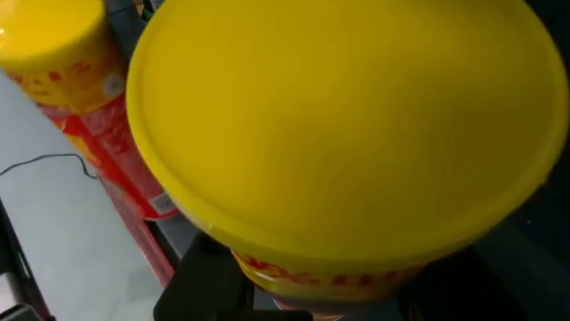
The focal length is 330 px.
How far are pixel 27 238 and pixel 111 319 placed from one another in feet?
1.623

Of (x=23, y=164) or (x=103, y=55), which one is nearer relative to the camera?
(x=103, y=55)

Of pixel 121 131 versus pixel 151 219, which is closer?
pixel 121 131

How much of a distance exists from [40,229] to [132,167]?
4.556ft

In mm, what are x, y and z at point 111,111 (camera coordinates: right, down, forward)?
(-106, -30, 204)

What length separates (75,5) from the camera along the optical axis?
17.5 centimetres

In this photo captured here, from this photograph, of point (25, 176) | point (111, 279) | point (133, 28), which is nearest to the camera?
point (133, 28)

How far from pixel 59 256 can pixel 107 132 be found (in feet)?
4.372

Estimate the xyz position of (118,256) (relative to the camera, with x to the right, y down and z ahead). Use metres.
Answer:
(-0.626, 0.360, 1.247)

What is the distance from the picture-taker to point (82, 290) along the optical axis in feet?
3.895

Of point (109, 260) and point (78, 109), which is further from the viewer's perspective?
point (109, 260)

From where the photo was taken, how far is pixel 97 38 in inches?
6.82

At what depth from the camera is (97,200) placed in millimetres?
1383

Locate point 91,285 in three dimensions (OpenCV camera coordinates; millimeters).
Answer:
(-698, 451, 1194)

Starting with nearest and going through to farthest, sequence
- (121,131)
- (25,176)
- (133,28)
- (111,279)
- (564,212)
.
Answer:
(121,131) → (564,212) → (133,28) → (111,279) → (25,176)

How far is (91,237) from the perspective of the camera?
1292mm

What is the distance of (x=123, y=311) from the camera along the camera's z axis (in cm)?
114.4

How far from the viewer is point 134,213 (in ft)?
1.116

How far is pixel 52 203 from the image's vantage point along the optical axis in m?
1.374

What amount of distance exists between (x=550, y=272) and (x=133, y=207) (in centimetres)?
40.4

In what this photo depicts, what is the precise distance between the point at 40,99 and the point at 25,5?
0.048 metres

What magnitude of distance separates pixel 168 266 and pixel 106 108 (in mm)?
181

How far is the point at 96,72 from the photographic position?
182mm
